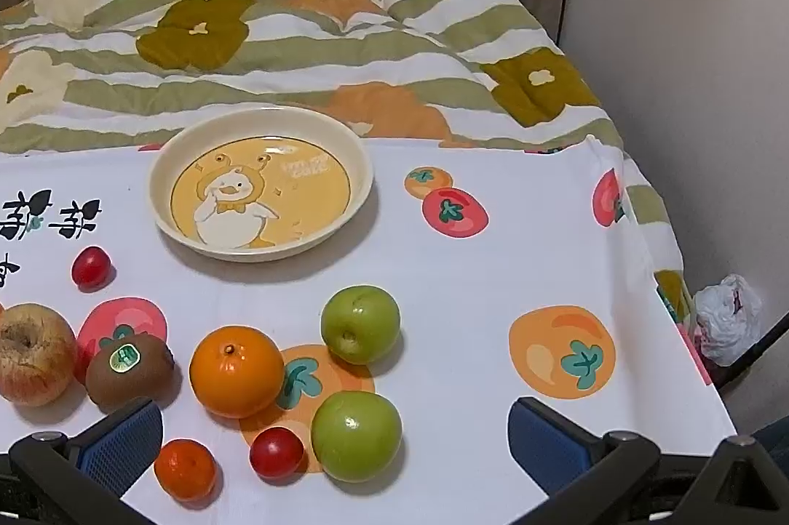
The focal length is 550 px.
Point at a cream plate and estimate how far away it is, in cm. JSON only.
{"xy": [247, 186], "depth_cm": 48.6}
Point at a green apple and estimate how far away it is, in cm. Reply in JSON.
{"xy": [357, 429], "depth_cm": 30.2}
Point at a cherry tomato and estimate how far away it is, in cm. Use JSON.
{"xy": [276, 451], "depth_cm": 31.4}
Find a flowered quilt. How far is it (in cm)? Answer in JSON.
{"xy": [425, 48], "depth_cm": 92.7}
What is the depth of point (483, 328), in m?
0.396
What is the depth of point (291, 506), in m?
0.312
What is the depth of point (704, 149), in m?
0.819
